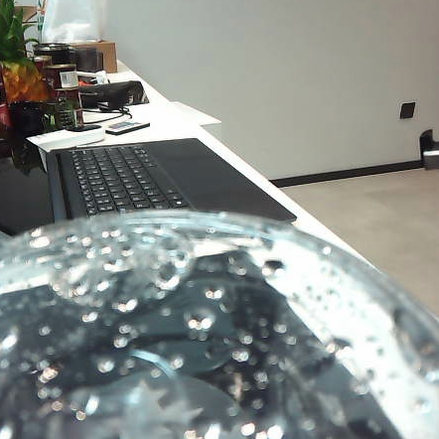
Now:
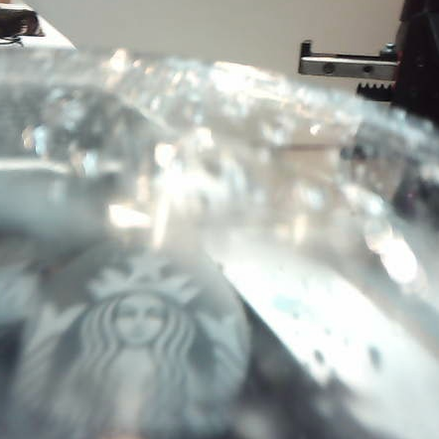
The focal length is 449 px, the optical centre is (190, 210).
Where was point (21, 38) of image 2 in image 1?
[129, 108]
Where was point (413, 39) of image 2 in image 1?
moved
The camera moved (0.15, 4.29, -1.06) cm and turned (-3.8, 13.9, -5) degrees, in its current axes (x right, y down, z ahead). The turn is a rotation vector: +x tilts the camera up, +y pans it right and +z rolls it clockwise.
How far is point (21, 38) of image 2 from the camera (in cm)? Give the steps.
Same point in image 1: (129, 108)
Lens distortion: small
Without the rotation = (129, 108) rotated by (3.8, -13.9, 5) degrees = (21, 58)
Shift in y = 58 - 38 = 20 px
Pixels from centre = 58 - 210 = -152 px
Depth = (focal length · move down - pixels from centre · move ahead) / shift = (449 · 4.29 - (-152) · (-1.06)) / 20 = (1926.21 - 161.12) / 20 = 1765.09 / 20 = 88.3 cm
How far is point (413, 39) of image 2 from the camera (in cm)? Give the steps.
Same point in image 1: it moved, so can't triangulate
Depth ≈ 22.2 cm
